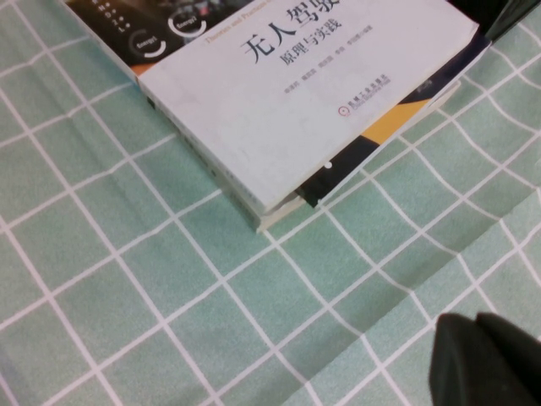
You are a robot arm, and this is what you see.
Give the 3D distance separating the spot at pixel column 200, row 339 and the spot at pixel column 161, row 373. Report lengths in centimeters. My estimate is 2.6 centimeters.
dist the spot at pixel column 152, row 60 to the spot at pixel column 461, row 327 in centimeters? Just about 24.3 centimeters.
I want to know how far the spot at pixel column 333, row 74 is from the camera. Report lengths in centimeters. Close to 30.0 centimeters.
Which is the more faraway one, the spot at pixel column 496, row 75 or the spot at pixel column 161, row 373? The spot at pixel column 496, row 75 is the more distant one.
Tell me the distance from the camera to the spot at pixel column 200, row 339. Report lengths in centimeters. I'd estimate 27.8 centimeters.
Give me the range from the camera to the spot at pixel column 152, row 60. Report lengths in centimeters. Looks like 29.4 centimeters.
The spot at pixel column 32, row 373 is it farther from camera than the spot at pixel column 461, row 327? yes
